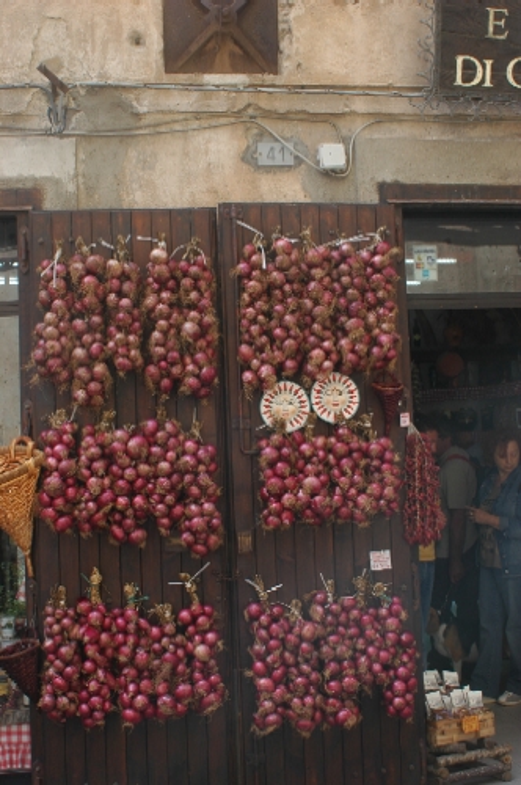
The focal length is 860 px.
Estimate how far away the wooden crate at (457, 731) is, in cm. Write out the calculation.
Edge pixels: (427, 736), (494, 721)
Real size ≈ 40.1 cm
Size in the image = √((494 − 427)² + (736 − 721)²) = 69 px
Distance = focal length × real size / size in the image = 860 × 40.1 / 69 = 499.8 cm
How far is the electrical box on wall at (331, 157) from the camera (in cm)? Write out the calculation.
Edge pixels: (317, 157), (346, 157)
Real size ≈ 17.4 cm
Size in the image = 346 − 317 = 29 px
Distance = focal length × real size / size in the image = 860 × 17.4 / 29 = 516.0 cm
